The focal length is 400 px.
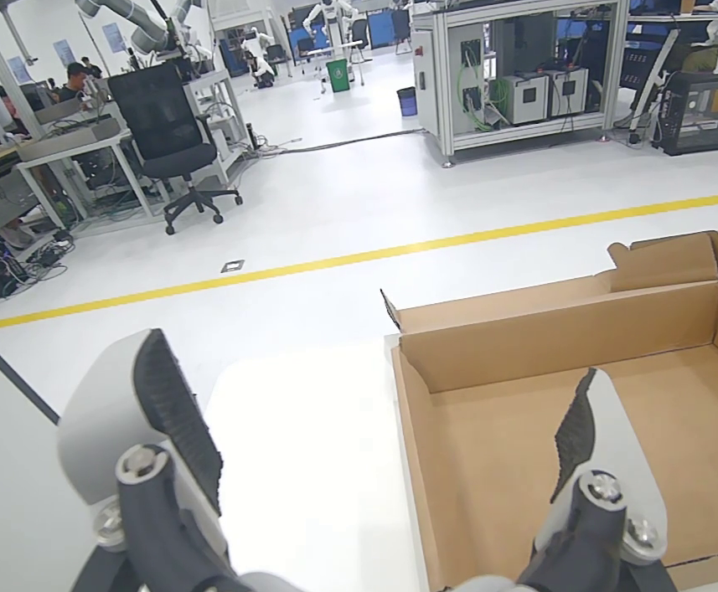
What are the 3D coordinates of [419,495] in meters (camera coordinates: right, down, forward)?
(0.037, 0.123, 0.233)

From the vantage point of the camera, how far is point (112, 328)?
204.4cm

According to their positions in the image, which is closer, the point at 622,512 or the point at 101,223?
the point at 622,512

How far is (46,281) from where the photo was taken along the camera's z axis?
2778 millimetres

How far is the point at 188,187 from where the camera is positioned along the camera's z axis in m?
3.03

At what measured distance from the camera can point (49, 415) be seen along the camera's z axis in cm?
52.9

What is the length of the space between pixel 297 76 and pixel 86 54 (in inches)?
120.07

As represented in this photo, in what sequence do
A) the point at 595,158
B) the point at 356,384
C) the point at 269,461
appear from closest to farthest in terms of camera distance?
the point at 269,461 → the point at 356,384 → the point at 595,158

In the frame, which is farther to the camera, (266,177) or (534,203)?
(266,177)

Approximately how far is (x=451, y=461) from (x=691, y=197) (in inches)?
98.32

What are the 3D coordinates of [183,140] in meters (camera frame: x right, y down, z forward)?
(-1.224, -1.084, 2.954)

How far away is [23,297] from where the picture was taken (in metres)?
2.63

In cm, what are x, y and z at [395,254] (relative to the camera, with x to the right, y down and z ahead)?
(18.5, -21.0, 208.8)

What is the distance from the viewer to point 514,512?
0.27 meters

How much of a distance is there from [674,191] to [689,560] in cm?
254.2

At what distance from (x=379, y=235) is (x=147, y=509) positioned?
7.426 ft

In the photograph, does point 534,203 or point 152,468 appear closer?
point 152,468

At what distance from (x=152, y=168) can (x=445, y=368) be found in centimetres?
299.7

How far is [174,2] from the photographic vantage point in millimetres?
3914

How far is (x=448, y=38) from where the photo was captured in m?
2.67

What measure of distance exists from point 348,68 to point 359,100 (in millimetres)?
1111

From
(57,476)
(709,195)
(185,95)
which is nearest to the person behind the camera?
(57,476)

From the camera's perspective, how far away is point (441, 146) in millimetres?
2909
